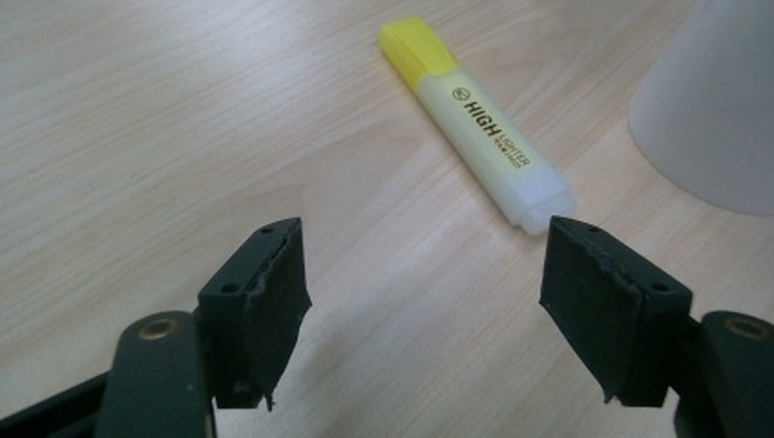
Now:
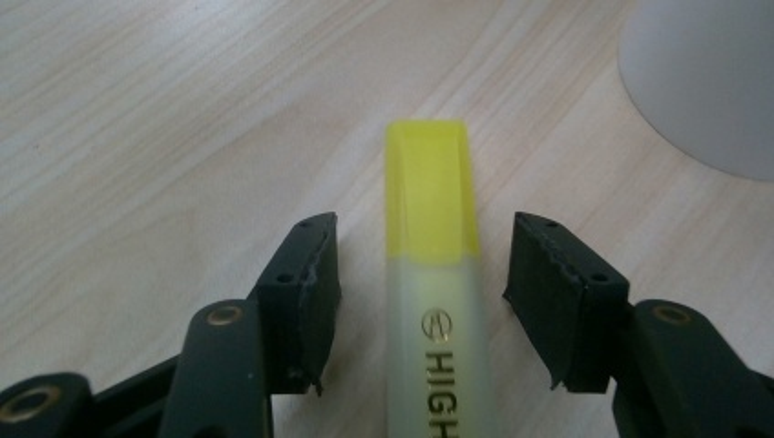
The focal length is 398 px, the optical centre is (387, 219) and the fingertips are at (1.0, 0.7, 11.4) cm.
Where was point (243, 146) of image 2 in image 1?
[342, 147]
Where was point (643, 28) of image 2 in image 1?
[647, 95]
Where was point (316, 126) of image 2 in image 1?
[397, 139]
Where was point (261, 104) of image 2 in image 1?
[357, 121]
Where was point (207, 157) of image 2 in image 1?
[315, 151]
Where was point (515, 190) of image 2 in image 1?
[544, 199]
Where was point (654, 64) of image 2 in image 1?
[654, 119]
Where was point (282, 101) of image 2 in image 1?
[372, 120]
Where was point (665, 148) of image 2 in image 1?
[663, 182]
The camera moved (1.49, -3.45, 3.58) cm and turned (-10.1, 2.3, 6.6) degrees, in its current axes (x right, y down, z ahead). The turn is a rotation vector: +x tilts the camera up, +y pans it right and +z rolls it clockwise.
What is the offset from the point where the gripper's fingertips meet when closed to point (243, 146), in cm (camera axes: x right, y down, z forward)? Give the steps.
In image 1: (342, 147)
Lens distortion: small
Without the rotation = (342, 147) rotated by (10.1, -2.3, -6.6) degrees = (311, 78)
Shift in x = 311 - 243 = 68 px
Pixels from centre = 311 - 387 = -76 px
Depth = (focal length * move right - pixels from centre * move ahead) / shift = (398 * 1.49 - (-76) * 3.58) / 68 = (593.02 - (-272.08)) / 68 = 865.1 / 68 = 12.7 cm
Right of the camera = (x - centre x) * depth / focal length = (243 - 387) * 12.7 / 398 = -4.6 cm
Down from the camera = (y - centre y) * depth / focal length = (146 - 219) * 12.7 / 398 = -2.3 cm
From the fingertips = (right, down, depth) - fingertips = (-4.6, -2.3, 12.7) - (1.0, 0.7, 11.4) = (-5.6, -3.0, 1.3) cm
Would the fingertips close on that exact spot? no
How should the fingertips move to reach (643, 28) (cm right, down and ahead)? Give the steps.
In image 1: (647, 95)
Lens distortion: small
Without the rotation = (647, 95) rotated by (10.1, -2.3, -6.6) degrees = (624, -14)
Shift in y = -14 - 28 = -42 px
Pixels from centre = -14 - 219 = -233 px
Depth = (focal length * move down - pixels from centre * move ahead) / shift = (398 * (-3.45) - (-233) * 3.58) / (-42) = (-1373.1 - (-834.14)) / (-42) = -538.96 / (-42) = 12.8 cm
Right of the camera = (x - centre x) * depth / focal length = (643 - 387) * 12.8 / 398 = 8.2 cm
Down from the camera = (y - centre y) * depth / focal length = (28 - 219) * 12.8 / 398 = -6.1 cm
From the fingertips = (right, down, depth) - fingertips = (8.2, -6.1, 12.8) - (1.0, 0.7, 11.4) = (7.2, -6.8, 1.4) cm
Would the fingertips close on that exact spot? no
